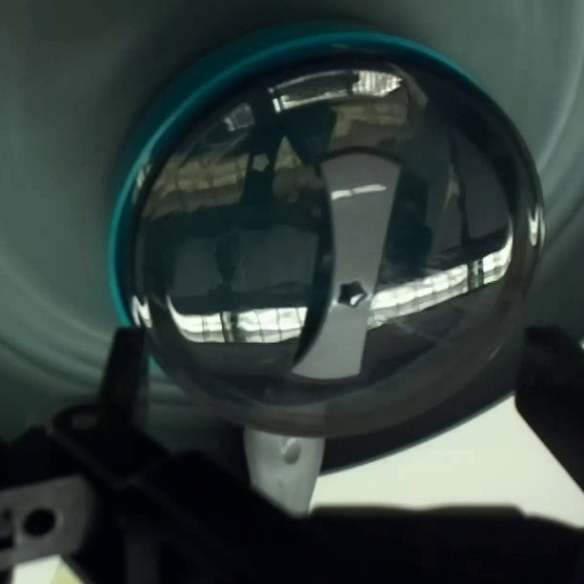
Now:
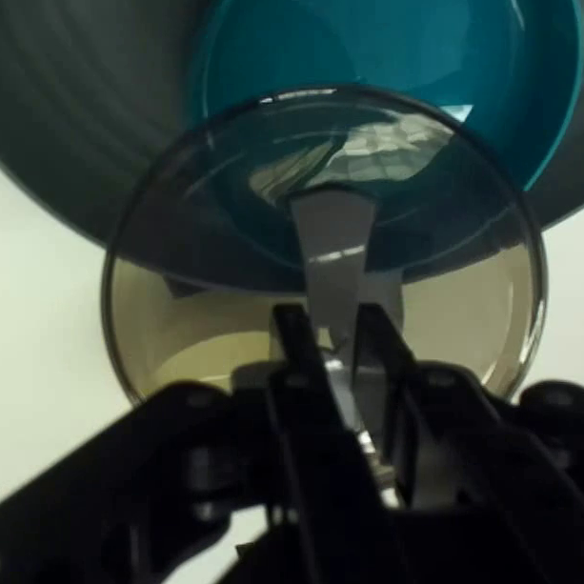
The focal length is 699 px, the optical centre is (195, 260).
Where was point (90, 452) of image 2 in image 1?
on the gripper
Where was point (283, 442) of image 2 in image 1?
on the gripper
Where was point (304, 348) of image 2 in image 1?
on the gripper
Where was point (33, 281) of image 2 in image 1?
out of view
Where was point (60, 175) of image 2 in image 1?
out of view
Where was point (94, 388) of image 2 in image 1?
hidden
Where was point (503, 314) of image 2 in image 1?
hidden
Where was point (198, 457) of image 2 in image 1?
on the gripper
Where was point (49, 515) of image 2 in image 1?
on the gripper
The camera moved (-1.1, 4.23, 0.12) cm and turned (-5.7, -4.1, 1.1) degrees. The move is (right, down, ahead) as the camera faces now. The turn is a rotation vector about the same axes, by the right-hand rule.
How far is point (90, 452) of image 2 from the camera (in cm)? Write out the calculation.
Match in image 1: it moves with the camera, so can't triangulate
Depth ≈ 10.7 cm
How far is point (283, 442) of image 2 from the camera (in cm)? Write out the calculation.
Match in image 1: it moves with the camera, so can't triangulate
Depth ≈ 10.2 cm
